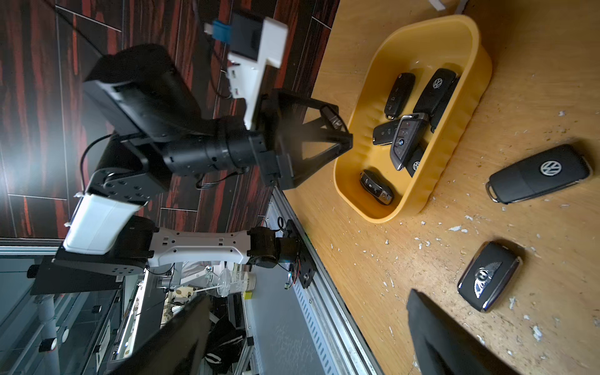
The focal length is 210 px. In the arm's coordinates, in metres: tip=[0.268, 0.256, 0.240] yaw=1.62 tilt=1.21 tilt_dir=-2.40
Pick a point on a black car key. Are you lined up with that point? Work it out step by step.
Black car key: at (551, 178)
Where the gripper would land if it went straight down: (507, 286)
Gap right in the image ≈ 0.053 m
Gap up in the image ≈ 0.084 m
Image right, in the arm's axes = (cos(yaw), sin(yaw)) = (cos(1.62), sin(1.62)) = (-0.049, 0.999)
Image up, in the arm's axes = (-sin(yaw), cos(yaw)) = (-0.999, -0.049)
Move = gap right * image right + gap up * image up = 0.053 * (-0.049, 0.999) + 0.084 * (-0.999, -0.049) = (-0.087, 0.049) m
Target = tip + move = (0.268, 0.256) + (-0.087, 0.049) = (0.181, 0.305) m
Distance to move = sqrt((-0.087)^2 + 0.049^2) = 0.100 m
Lined up (within 0.02 m)? 0.100 >= 0.02, so no
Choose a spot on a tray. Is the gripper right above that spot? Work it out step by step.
Tray: at (436, 43)
Where the gripper would land if it went straight down: (507, 286)
Gap right in the image ≈ 0.001 m
Gap up in the image ≈ 0.286 m
Image right, in the arm's axes = (cos(yaw), sin(yaw)) = (cos(1.62), sin(1.62)) = (-0.049, 0.999)
Image up, in the arm's axes = (-sin(yaw), cos(yaw)) = (-0.999, -0.049)
Move = gap right * image right + gap up * image up = 0.001 * (-0.049, 0.999) + 0.286 * (-0.999, -0.049) = (-0.286, -0.013) m
Target = tip + move = (0.268, 0.256) + (-0.286, -0.013) = (-0.018, 0.243) m
Distance to move = sqrt((-0.286)^2 + (-0.013)^2) = 0.286 m
Lined up (within 0.02 m)? 0.286 >= 0.02, so no
